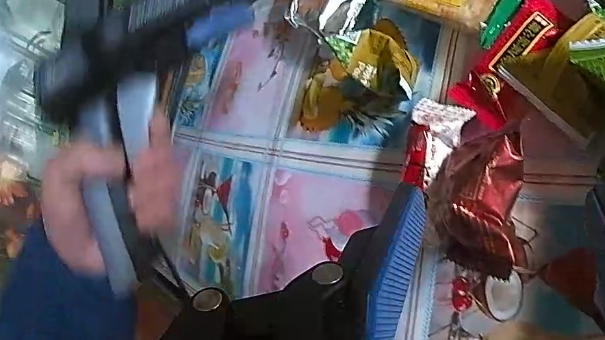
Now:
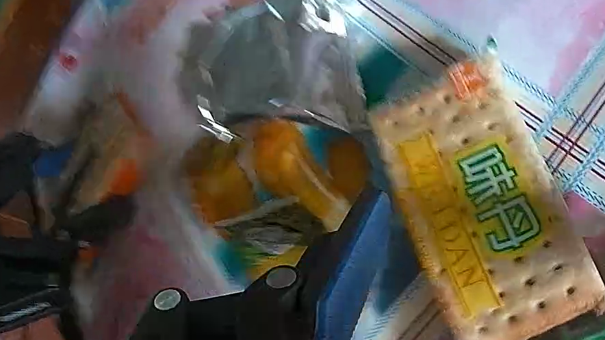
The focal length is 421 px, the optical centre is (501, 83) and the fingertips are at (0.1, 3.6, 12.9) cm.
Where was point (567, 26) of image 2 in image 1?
out of view
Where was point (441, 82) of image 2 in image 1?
out of view
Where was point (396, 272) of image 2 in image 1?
[428, 47]
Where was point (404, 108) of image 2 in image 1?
out of view
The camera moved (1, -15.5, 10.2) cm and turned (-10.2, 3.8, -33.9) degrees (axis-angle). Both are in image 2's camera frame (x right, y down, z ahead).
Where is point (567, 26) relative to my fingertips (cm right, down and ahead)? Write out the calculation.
Same point in image 1: out of view, so can't triangulate
Depth by eye ≈ 16.1 cm
Right of the camera = (x - centre x) · depth / focal length = (567 - 501) · 16.1 / 421 = 2.5 cm
Down from the camera = (y - centre y) · depth / focal length = (26 - 83) · 16.1 / 421 = -2.2 cm
Offset = (right, down, depth) - fingertips = (2.5, -2.2, 16.1) - (0.1, 3.6, 12.9) = (2.4, -5.8, 3.2) cm
Between the fingers? no
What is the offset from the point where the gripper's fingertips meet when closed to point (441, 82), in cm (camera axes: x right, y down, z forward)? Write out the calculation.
Same point in image 1: out of view, so can't triangulate
Depth by eye ≈ 13.7 cm
Right of the camera = (x - centre x) · depth / focal length = (441 - 501) · 13.7 / 421 = -2.0 cm
Down from the camera = (y - centre y) · depth / focal length = (82 - 83) · 13.7 / 421 = 0.0 cm
Offset = (right, down, depth) - fingertips = (-2.0, 0.0, 13.7) - (0.1, 3.6, 12.9) = (-2.1, -3.6, 0.8) cm
Between the fingers? no
